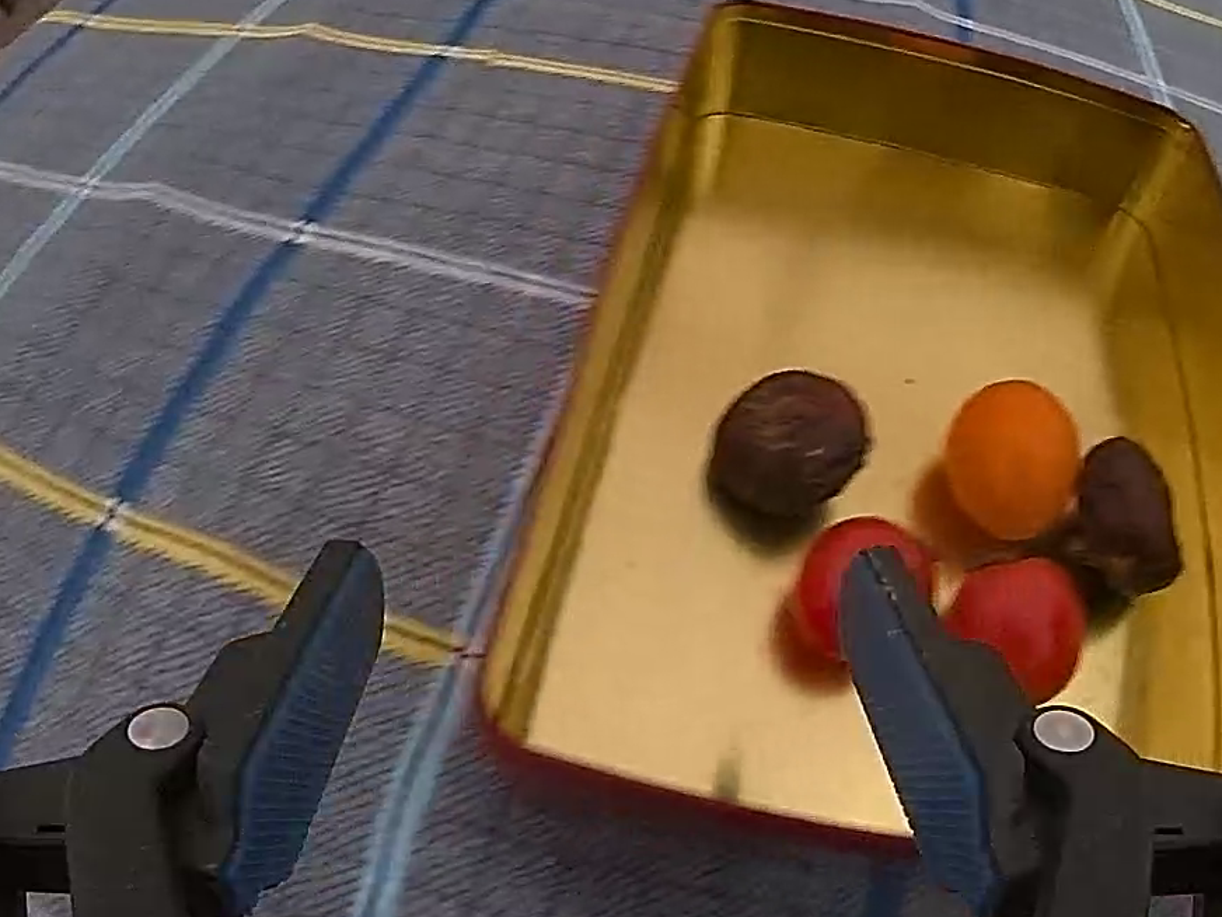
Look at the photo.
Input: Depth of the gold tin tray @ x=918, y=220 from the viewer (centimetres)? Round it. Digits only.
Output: 27
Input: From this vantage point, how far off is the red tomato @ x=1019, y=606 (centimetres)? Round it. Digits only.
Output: 16
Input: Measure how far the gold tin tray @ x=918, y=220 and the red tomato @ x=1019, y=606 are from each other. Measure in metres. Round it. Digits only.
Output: 0.15
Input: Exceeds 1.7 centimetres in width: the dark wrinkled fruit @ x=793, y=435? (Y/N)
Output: Y
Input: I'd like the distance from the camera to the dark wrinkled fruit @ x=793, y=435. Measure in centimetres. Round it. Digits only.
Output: 19
